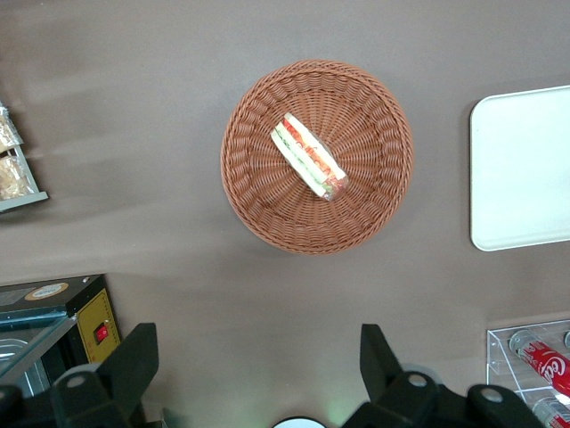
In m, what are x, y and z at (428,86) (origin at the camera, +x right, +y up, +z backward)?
(0.228, 0.214, -0.554)

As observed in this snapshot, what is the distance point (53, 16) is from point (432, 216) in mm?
682

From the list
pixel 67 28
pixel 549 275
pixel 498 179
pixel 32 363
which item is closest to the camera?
pixel 32 363

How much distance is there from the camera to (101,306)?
585 mm

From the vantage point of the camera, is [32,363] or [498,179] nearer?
[32,363]

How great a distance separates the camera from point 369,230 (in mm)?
556

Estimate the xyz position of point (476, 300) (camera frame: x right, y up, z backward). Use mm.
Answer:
(357, -153, -647)

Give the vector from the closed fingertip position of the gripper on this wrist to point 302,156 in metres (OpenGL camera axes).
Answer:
(0.033, 0.140, -0.323)

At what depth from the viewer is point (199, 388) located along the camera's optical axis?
67.8 centimetres

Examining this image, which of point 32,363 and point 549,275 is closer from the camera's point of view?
point 32,363

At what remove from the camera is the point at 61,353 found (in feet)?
1.630

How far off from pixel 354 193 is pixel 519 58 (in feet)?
1.101

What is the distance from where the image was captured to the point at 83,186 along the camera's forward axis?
579 millimetres

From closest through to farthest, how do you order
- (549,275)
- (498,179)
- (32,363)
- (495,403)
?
1. (495,403)
2. (32,363)
3. (498,179)
4. (549,275)

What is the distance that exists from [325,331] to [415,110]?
1.392 feet

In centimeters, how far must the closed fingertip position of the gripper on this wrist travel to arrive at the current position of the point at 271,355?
54.4

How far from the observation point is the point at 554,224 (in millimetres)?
614

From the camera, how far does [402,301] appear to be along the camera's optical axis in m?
0.644

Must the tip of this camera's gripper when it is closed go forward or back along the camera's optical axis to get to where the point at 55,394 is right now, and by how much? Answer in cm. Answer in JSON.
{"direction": "back", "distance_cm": 6.5}

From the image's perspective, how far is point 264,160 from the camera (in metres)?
0.564

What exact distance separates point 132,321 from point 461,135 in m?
0.671

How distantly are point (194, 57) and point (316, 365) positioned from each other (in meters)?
0.589

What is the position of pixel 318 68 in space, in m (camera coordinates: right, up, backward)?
(0.044, 0.214, -0.490)

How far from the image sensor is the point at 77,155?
0.567 metres

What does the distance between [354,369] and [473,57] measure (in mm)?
591

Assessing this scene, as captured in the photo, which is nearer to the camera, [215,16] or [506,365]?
[215,16]

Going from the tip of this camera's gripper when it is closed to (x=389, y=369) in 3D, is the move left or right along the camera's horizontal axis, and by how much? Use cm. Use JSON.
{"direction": "right", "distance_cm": 4.6}
